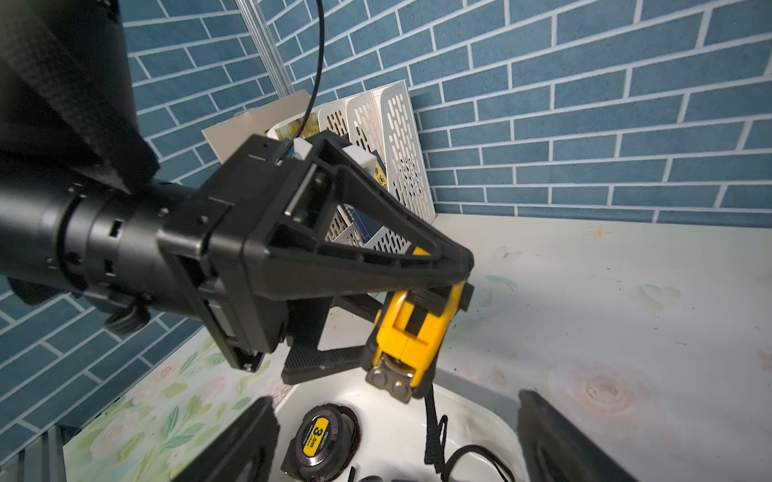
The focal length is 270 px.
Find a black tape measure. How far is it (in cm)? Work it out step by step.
Location: (323, 447)
Opposite edges: (298, 430), (350, 459)
Size in pixels = √((350 - 298)² + (459 - 430)²) = 60 px
True size ≈ 6.3 cm
Depth = focal length × true size / size in pixels = 270 × 6.3 / 60 = 28.4 cm
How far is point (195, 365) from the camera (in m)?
0.502
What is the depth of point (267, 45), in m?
0.658
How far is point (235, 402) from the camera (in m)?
0.406
